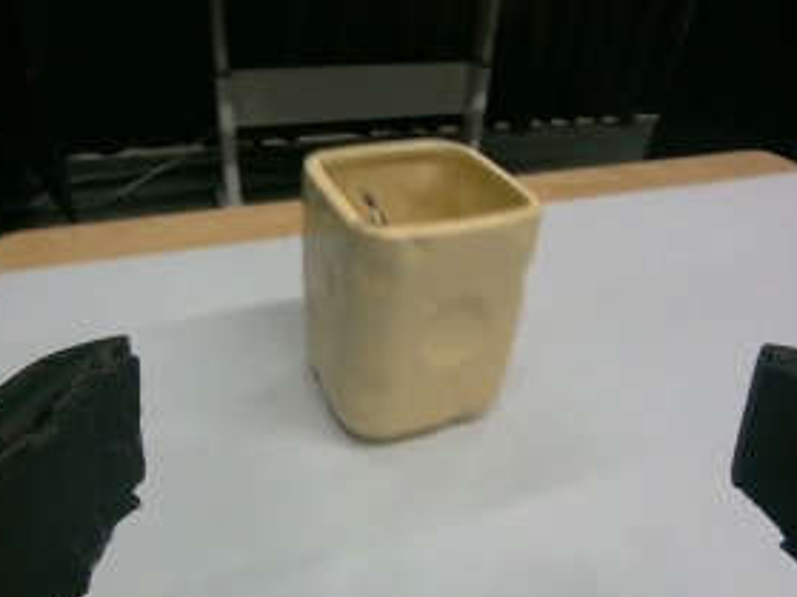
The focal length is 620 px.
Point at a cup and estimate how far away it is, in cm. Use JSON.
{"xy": [418, 287], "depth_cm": 23.3}
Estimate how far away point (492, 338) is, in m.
0.267
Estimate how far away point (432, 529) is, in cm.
25.2
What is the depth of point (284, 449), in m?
0.281
